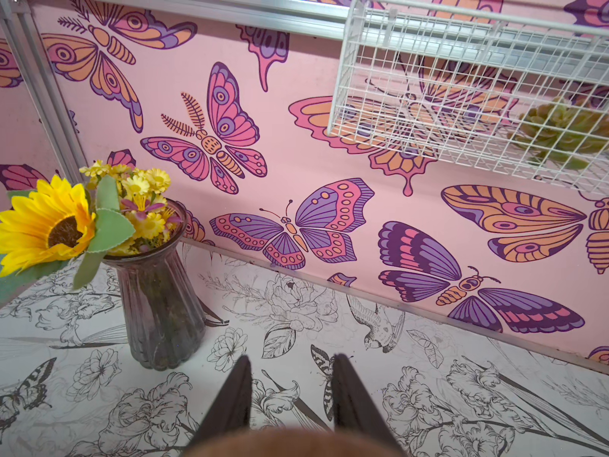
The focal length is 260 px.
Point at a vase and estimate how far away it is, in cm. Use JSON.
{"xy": [162, 307], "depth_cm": 30.6}
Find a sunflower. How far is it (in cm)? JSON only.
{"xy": [45, 230], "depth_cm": 20.8}
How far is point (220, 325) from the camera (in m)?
0.424
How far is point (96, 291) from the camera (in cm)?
44.1
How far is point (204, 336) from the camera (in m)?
0.406
